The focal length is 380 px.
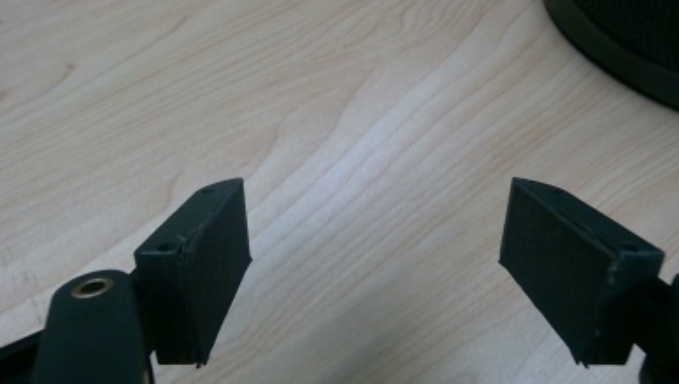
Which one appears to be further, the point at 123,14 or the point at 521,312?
the point at 123,14

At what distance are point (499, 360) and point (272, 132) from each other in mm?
131

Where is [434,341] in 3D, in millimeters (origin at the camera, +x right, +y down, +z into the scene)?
(33, 52, 132)

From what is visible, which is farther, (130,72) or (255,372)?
(130,72)

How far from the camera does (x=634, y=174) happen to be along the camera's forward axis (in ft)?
0.543

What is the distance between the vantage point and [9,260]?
0.487 feet

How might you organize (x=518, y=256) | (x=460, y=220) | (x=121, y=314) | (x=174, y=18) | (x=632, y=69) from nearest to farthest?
(x=121, y=314), (x=518, y=256), (x=460, y=220), (x=632, y=69), (x=174, y=18)

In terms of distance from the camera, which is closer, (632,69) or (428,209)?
(428,209)

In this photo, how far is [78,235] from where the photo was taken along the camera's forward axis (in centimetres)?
15.3

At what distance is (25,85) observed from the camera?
0.634 ft

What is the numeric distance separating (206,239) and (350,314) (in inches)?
2.98

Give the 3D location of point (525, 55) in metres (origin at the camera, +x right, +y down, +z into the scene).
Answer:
(0.100, -0.073, 0.202)

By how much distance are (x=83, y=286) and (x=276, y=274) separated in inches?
3.20

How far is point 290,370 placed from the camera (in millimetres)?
128

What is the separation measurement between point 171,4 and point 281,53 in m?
0.079

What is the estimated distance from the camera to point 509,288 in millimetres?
141

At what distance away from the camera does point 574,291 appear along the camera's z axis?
76mm

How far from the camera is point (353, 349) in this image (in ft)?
0.430

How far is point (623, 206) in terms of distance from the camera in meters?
0.158

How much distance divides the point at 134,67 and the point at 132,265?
0.361 ft

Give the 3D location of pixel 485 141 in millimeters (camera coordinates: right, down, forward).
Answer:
(67, -23, 174)

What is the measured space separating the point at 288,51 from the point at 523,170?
132 mm

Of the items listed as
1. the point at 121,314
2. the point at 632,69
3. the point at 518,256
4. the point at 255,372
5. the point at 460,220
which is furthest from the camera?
the point at 632,69
